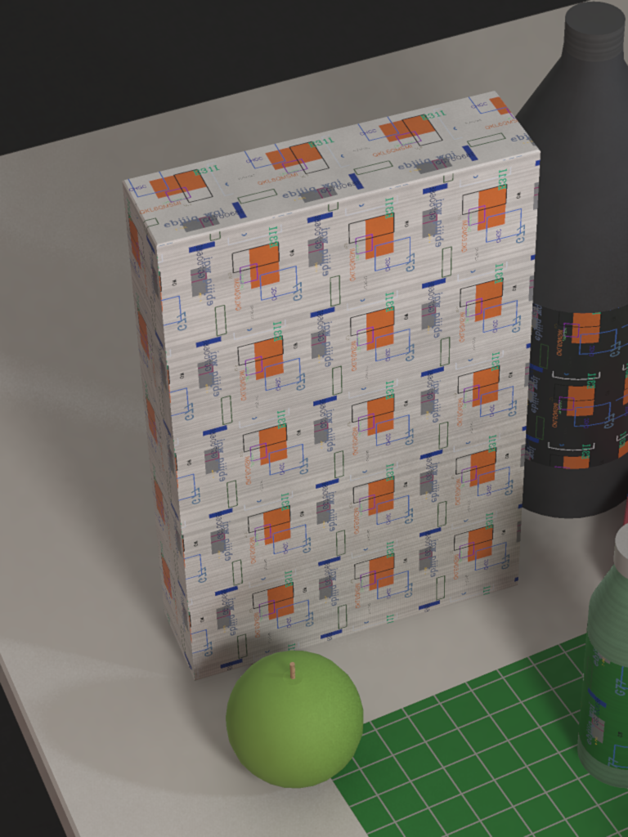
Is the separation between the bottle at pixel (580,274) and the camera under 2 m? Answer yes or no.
yes

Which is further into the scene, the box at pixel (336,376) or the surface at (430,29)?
surface at (430,29)

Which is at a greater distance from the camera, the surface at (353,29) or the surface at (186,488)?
surface at (353,29)

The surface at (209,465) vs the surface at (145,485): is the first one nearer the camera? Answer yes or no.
yes

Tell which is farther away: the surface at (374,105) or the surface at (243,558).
surface at (374,105)

